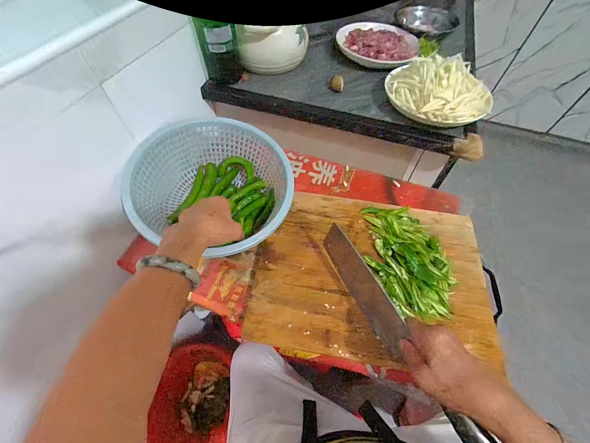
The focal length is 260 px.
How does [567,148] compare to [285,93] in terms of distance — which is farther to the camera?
[567,148]

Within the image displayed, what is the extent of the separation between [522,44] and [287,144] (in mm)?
1348

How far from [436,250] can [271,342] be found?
1.067ft

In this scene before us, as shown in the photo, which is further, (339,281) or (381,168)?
(381,168)

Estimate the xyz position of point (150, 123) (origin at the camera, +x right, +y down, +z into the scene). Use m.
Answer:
(-0.263, -0.177, 0.479)

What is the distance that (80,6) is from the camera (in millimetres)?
414

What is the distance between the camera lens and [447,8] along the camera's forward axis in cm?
64.8

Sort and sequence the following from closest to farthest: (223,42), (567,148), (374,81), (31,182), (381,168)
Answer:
1. (31,182)
2. (223,42)
3. (374,81)
4. (381,168)
5. (567,148)

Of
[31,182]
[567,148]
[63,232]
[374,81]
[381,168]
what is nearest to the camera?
[31,182]

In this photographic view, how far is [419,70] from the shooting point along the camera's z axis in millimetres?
472

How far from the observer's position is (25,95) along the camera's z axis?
300mm

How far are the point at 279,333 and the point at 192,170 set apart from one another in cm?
37.9

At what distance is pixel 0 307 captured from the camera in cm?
34.4

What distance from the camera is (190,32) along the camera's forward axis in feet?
1.564

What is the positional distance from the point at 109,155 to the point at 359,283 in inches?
18.12

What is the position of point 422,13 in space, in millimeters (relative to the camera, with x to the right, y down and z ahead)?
(317, -514, 655)

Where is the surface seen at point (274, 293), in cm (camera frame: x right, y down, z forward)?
(-3.4, 12.3, 44.8)

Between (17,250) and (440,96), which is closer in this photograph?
(17,250)

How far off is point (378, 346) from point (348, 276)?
0.114m

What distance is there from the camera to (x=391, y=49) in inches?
22.71

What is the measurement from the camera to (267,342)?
1.343 ft

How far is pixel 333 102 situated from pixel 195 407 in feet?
3.212

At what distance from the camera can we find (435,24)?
660 mm
